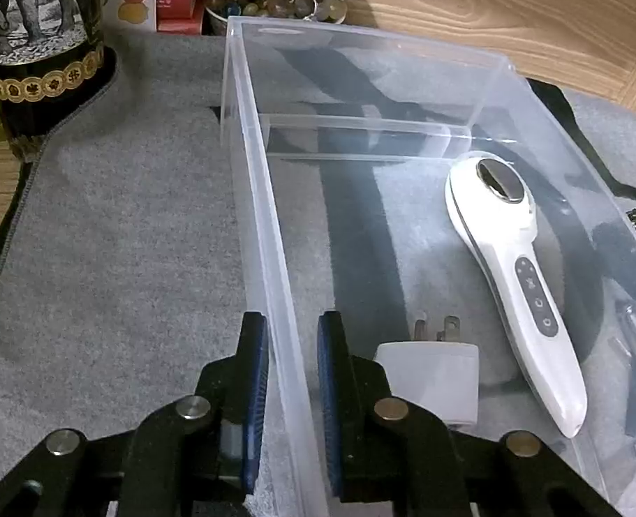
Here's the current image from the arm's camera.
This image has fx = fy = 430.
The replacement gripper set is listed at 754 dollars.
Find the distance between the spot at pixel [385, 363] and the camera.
The camera is 0.142 m from the spot at pixel [385, 363].
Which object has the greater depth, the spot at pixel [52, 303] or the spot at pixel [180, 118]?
The spot at pixel [180, 118] lies farther out.
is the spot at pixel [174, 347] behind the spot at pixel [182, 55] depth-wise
No
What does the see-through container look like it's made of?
Clear plastic
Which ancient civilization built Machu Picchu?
Machu Picchu was built by the Inca civilization.
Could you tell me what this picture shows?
A black two-fingered gripper is positioned around the wall of a clear bin on a grey cloth, with a white handheld device and a white plug adapter inside the bin.
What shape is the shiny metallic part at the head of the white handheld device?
It is a rounded oval.
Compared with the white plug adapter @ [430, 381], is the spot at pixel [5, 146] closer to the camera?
No
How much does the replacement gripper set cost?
The replacement gripper set costs 754 dollars.
